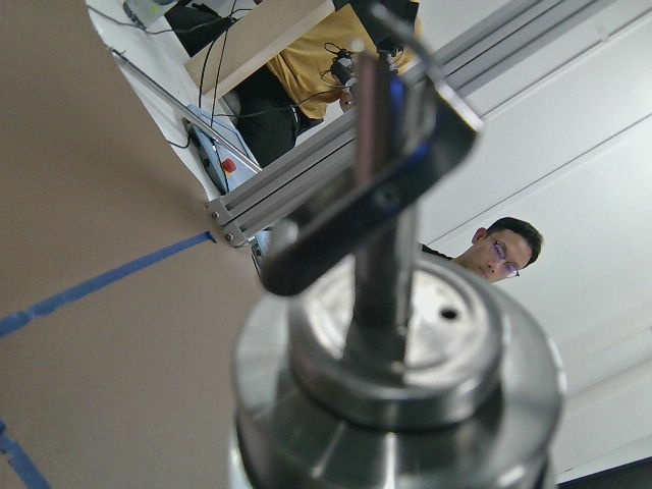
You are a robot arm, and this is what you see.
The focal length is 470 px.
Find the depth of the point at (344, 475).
~11.0 cm.
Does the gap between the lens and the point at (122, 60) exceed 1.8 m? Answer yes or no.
No.
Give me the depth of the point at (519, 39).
~50.8 cm.
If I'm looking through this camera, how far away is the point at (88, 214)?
~40.4 cm.
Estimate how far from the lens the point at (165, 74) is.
~105.5 cm.
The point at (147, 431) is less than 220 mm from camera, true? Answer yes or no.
No.
